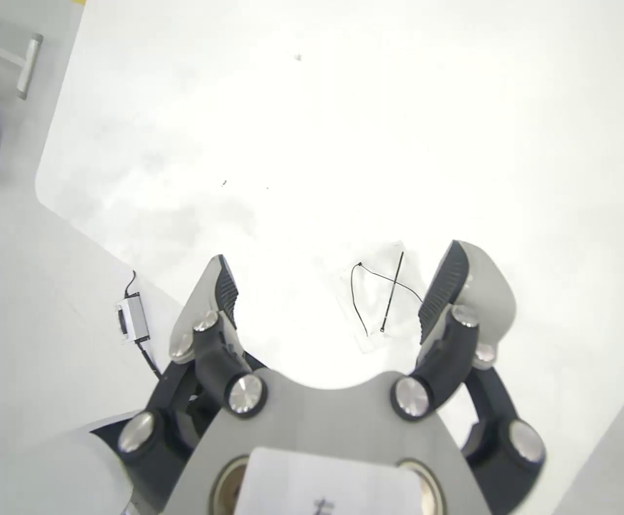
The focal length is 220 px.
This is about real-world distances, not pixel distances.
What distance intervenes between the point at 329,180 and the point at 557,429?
364 millimetres

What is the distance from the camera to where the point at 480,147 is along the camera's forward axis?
239 mm

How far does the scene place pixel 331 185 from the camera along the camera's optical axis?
0.290 metres

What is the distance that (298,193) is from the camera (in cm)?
30.4

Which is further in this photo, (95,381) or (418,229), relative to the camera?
(95,381)

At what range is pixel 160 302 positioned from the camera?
120.5 centimetres

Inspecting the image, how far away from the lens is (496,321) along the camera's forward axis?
76 mm

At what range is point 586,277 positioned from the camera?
21.4 centimetres

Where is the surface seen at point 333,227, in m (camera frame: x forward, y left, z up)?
(0.289, -0.004, 0.017)

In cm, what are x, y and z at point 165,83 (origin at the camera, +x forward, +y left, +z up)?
(37.8, 28.7, 27.3)

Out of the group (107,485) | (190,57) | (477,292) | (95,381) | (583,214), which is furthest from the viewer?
(95,381)

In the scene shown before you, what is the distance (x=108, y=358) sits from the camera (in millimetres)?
1362

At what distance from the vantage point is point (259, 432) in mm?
53

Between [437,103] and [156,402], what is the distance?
1.088ft

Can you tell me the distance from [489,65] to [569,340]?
0.299 m

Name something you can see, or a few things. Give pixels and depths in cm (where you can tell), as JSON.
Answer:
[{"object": "curved zip tie", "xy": [352, 292]}, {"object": "straight zip tie", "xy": [387, 311]}, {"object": "small grey box", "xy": [130, 320], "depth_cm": 125.6}]

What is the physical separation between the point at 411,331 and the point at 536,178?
0.211 metres

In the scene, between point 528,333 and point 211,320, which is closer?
point 211,320
